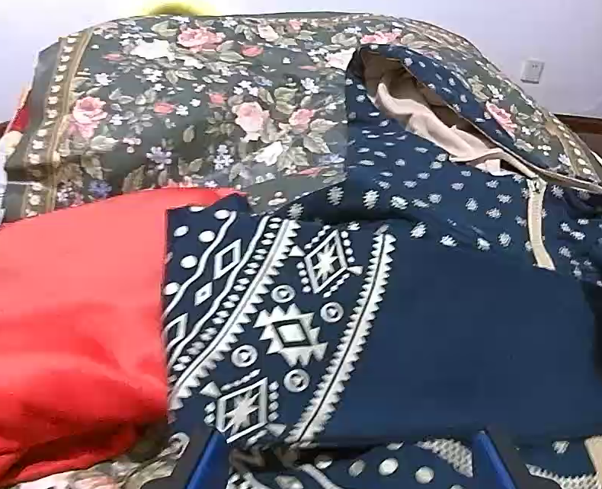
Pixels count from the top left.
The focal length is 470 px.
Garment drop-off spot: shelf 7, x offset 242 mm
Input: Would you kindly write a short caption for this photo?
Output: A navy hooded garment with white patterns and a piece of bright red fabric against a floral cloth.
Input: Could you estimate how far the red garment at (44, 350) is from the camera, in m?
Output: 0.237
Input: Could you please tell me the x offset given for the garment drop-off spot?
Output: The x offset given is 242 mm.
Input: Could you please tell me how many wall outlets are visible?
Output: There is one wall outlet visible.
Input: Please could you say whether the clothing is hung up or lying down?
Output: The clothing is lying down.
Input: Would you say the floral bedspread at (196, 92) lies more than 0.7 metres from where the camera is? True or false?
Output: False.
Input: What's the range from the camera to the spot at (489, 349), in m?
Output: 0.263
